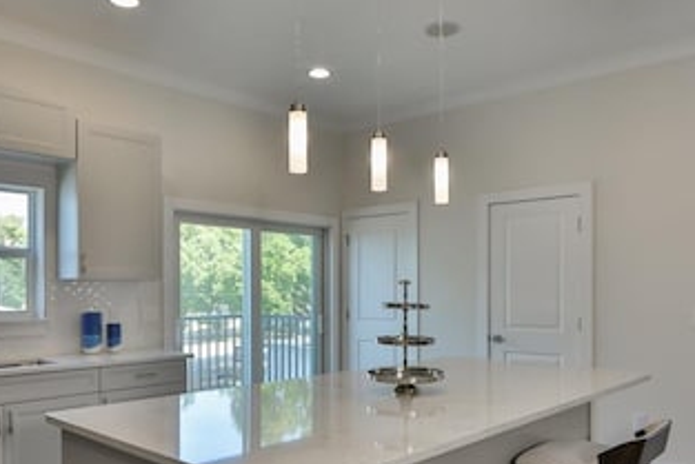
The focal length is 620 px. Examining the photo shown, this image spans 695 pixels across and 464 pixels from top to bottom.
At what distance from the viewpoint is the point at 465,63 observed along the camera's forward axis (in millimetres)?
4507

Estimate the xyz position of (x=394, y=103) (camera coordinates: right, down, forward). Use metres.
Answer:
(0.39, -1.09, 5.44)

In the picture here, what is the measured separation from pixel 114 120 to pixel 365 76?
6.06 ft

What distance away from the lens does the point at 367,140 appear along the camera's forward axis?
19.5ft

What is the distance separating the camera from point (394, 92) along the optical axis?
203 inches

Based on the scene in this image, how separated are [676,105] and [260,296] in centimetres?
340

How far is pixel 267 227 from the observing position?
5.45 meters

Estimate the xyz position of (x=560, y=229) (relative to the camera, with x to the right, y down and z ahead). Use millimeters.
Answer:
(1565, -5, 4614)

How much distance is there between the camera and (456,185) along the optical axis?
5.25 meters

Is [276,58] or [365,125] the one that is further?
[365,125]

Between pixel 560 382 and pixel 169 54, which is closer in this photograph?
pixel 560 382

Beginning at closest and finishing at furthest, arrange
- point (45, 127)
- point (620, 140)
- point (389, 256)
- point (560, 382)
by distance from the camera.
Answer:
point (560, 382) → point (45, 127) → point (620, 140) → point (389, 256)

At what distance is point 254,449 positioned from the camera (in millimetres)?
1632

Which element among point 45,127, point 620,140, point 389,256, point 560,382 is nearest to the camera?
point 560,382

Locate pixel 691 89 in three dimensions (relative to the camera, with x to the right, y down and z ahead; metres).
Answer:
(2.21, -0.90, 4.10)

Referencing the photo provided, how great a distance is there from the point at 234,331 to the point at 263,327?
29 cm

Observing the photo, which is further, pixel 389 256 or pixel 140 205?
pixel 389 256

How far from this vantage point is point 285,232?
5.63 meters

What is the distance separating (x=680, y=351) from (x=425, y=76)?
104 inches

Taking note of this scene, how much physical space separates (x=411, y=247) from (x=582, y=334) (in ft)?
5.36

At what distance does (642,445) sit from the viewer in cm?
231

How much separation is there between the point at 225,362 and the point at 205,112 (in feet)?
6.59

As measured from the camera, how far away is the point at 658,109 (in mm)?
4229
